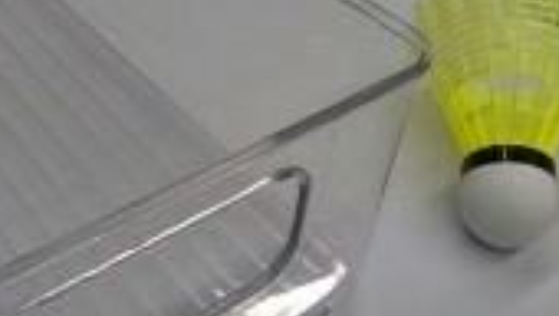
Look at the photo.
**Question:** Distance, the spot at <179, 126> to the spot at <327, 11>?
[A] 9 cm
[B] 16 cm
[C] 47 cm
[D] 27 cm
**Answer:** [A]

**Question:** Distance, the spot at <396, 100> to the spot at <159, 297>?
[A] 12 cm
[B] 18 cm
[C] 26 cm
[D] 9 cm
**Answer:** [D]

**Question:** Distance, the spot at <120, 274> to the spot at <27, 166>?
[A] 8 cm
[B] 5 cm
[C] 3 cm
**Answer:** [B]

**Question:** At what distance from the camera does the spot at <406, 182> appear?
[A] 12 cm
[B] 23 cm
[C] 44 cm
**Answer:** [B]

